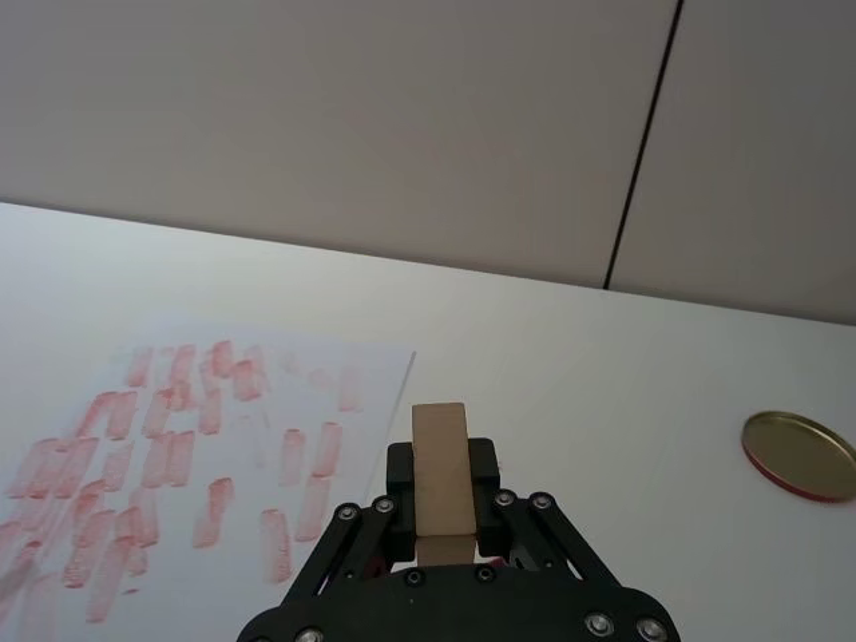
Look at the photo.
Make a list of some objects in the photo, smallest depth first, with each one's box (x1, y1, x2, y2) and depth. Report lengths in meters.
1. white paper sheet: [0, 322, 413, 642], 0.295 m
2. gold jar lid: [742, 411, 856, 502], 0.325 m

